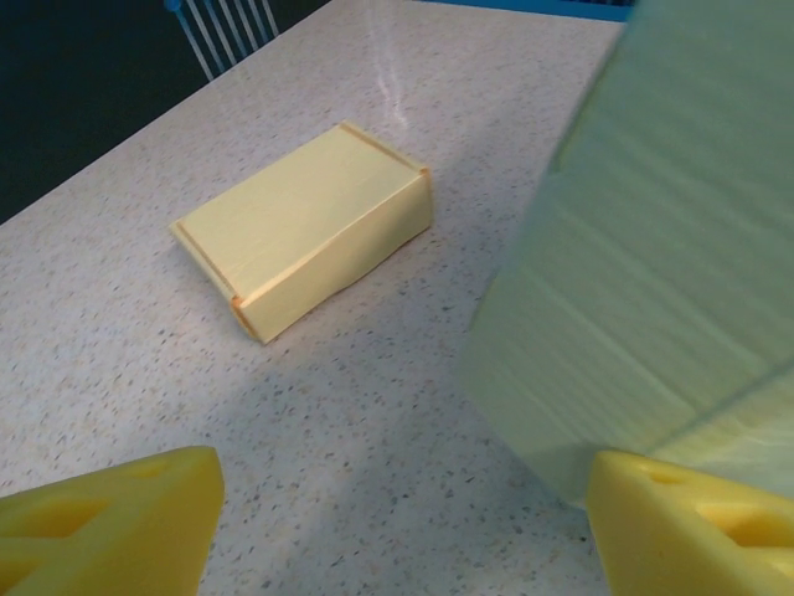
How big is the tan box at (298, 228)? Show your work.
Actual size ≈ 15.0 cm
Edge pixels: (216, 285), (403, 156)
Apparent size = √((403 − 216)² + (285 − 156)²) = 227 px
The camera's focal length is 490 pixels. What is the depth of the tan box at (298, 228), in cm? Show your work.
Distance = focal length × actual size ÷ apparent size = 490 × 15.0 ÷ 227 = 32.4 cm
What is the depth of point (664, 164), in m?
0.06
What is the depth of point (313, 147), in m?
0.36
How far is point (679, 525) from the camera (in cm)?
6.4
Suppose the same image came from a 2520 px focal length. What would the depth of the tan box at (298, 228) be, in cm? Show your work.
Distance = focal length × actual size ÷ apparent size = 2520 × 15.0 ÷ 227 = 166.5 cm
